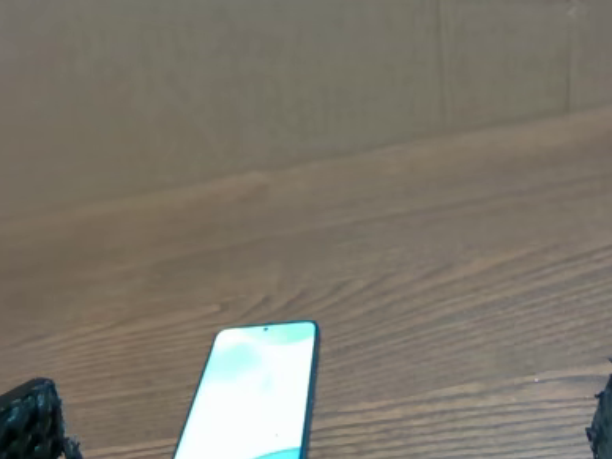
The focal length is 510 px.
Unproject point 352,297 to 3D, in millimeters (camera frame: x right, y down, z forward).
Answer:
(35, 50, 382)

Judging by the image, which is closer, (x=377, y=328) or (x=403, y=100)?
(x=377, y=328)

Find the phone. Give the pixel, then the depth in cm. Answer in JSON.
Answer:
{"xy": [250, 415], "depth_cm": 29.8}

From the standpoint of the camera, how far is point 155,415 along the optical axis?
32.2cm

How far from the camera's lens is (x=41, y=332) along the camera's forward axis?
42.4 centimetres

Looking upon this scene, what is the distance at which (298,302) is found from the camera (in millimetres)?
389

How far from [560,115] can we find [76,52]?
0.55 metres

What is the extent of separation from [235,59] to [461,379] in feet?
1.36

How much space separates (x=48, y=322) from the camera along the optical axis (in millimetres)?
434

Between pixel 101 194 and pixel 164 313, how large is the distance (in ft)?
0.93

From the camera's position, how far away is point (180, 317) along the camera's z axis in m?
0.40

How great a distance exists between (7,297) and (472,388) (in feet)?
1.39

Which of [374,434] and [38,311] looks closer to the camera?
[374,434]

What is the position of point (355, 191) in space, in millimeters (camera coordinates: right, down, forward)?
(51, -39, 525)

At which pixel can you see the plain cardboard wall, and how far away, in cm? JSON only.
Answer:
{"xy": [281, 52], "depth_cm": 56.0}

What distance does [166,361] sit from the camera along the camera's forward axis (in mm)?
361

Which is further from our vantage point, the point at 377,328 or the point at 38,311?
the point at 38,311

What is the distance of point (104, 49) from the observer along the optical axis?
1.812 feet

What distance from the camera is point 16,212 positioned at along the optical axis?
641mm
